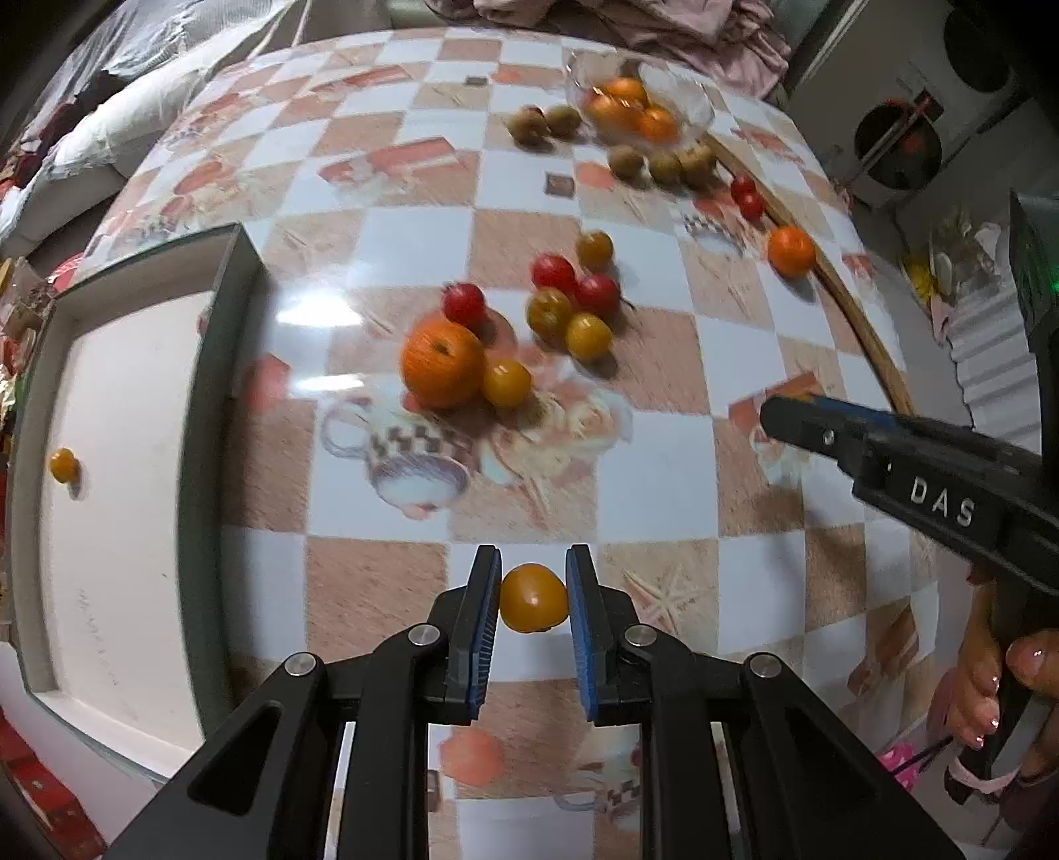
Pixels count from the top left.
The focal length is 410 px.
Identify the one closer to the camera: the red tomato at (549, 270) or the large orange at (443, 359). Reply in plain English. The large orange is nearer.
What's the minimum gripper opening that fits around the large orange at (443, 359)? Reply in plain English. About 3.5cm.
What's the distance to the yellow tomato at (531, 593) from the camera position? Reply in plain English. 11.5cm.
